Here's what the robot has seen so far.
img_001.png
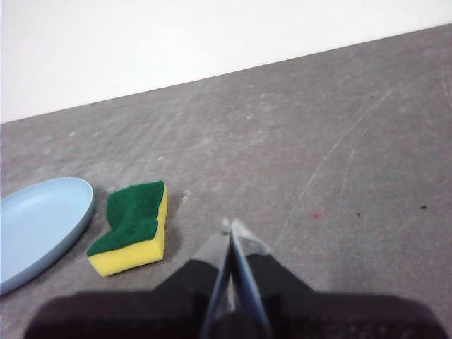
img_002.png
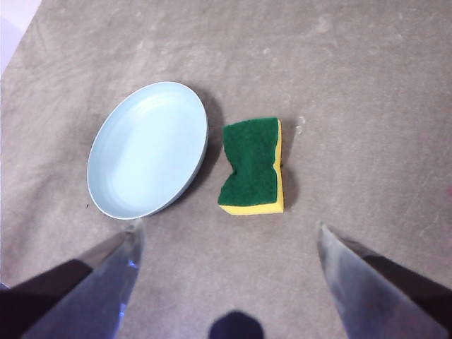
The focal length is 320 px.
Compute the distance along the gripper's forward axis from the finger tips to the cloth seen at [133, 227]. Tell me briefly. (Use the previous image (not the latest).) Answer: Roughly 0.15m.
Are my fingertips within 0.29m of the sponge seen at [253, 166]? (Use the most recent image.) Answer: yes
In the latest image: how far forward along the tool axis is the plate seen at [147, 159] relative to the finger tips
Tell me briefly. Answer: The plate seen at [147, 159]: 0.31m.
